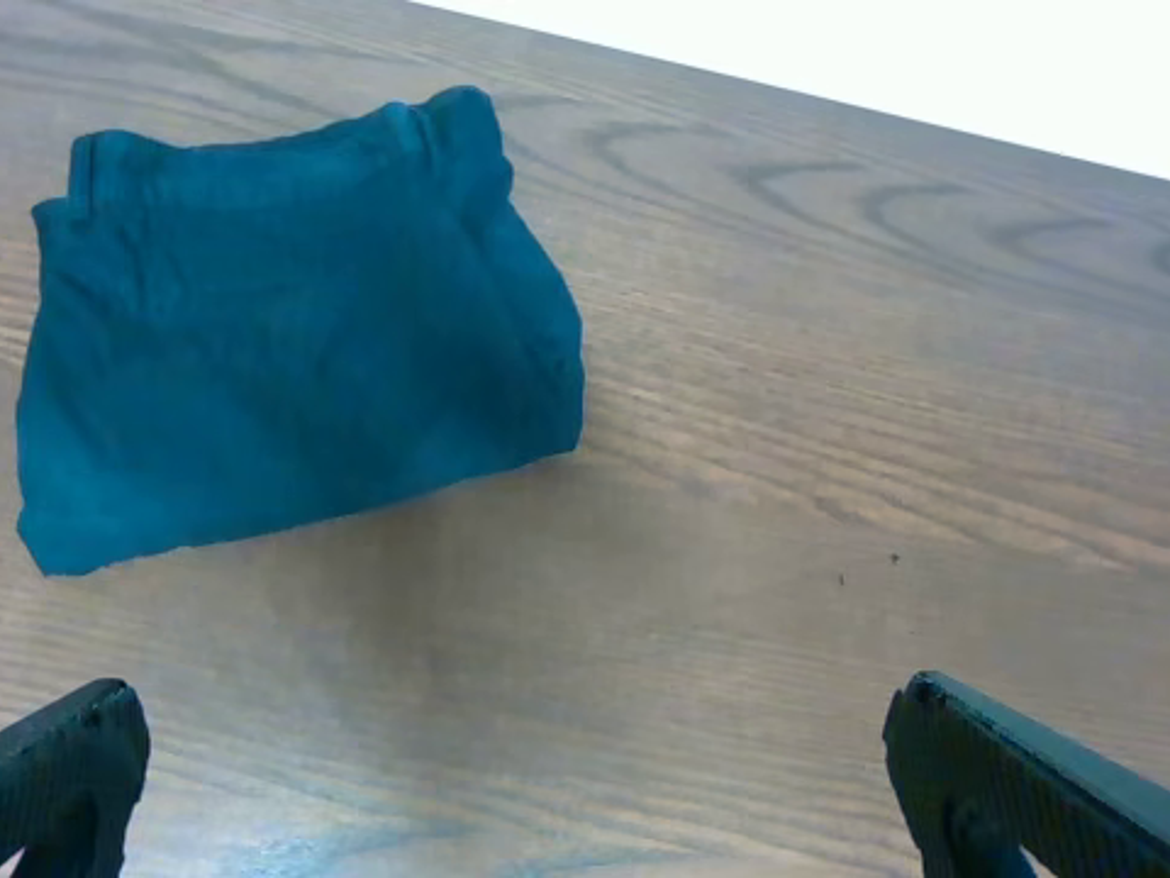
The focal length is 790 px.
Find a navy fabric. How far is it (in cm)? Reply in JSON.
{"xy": [305, 345], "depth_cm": 40.4}
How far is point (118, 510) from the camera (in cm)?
34.1
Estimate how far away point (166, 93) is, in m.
0.506
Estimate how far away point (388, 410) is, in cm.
38.7
